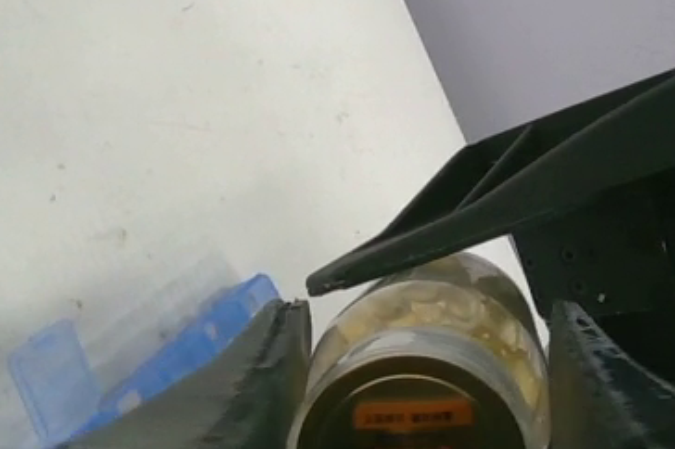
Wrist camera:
fingertips to the bottle: 3.9 centimeters.
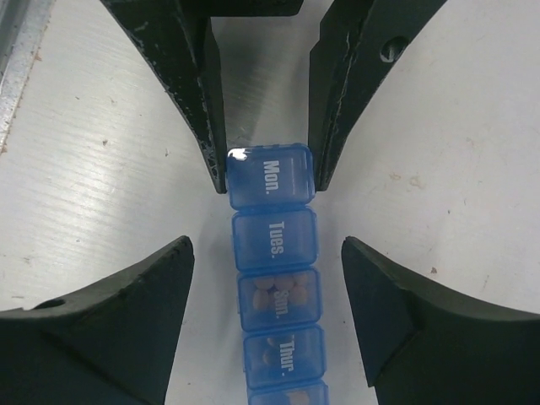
fingertips to the blue organiser strip at [271, 177]: 3.0 centimeters.
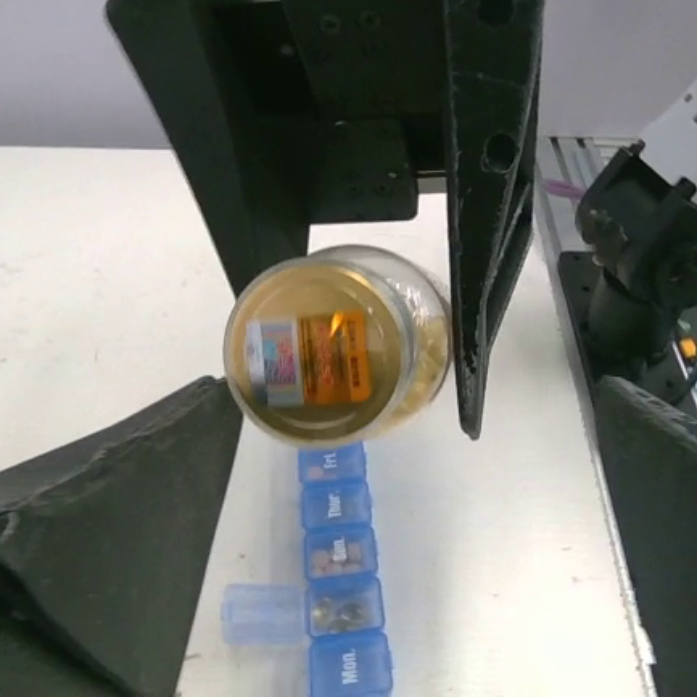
fingertips to the blue pill box at [351, 665]: 21.0 centimeters.
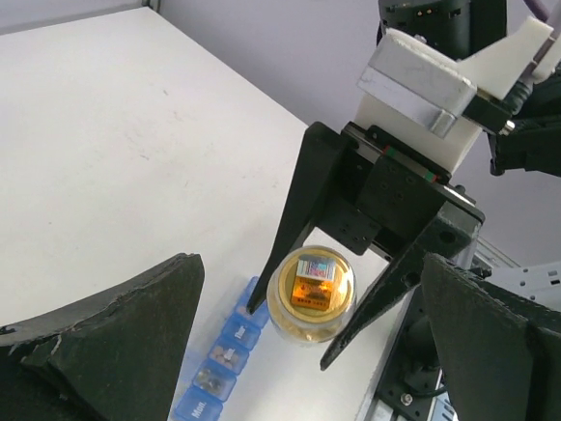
fingertips to the blue pill-organiser strip at [198, 409]: 27.3 centimeters.
